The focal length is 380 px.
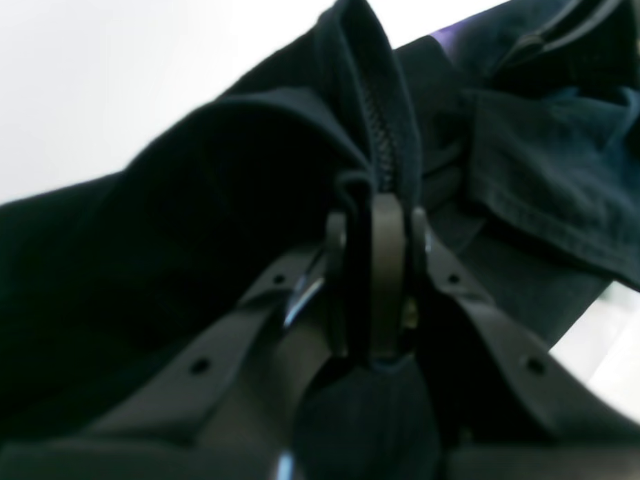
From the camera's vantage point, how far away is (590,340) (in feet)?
0.717

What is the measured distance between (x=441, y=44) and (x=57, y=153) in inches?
9.26

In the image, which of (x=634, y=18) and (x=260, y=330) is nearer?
(x=260, y=330)

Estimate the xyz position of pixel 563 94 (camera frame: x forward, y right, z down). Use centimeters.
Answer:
(24.3, 17.1, -10.3)

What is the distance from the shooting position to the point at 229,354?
6.7 centimetres

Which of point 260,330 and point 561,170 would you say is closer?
point 260,330

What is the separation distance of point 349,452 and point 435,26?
280mm

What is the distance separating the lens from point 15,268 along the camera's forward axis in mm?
155

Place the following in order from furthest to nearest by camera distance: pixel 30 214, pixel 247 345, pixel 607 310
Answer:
pixel 607 310 → pixel 30 214 → pixel 247 345

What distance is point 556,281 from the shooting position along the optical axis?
22.1 centimetres

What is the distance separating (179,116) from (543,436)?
0.211m

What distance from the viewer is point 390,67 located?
0.387ft

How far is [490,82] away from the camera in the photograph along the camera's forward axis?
256mm

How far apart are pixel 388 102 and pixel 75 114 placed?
6.27 inches

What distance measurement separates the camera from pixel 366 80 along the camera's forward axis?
12.0cm

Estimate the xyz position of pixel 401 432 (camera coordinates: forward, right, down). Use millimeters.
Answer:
(175, 39, 92)

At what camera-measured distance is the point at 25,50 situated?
0.657ft

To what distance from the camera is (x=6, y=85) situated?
7.63 inches

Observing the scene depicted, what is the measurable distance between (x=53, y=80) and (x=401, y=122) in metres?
0.178

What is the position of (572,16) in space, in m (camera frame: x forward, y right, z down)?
(0.225, 0.165, -0.147)

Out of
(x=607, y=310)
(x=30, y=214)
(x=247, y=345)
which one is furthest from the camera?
(x=607, y=310)

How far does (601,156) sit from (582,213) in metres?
0.060
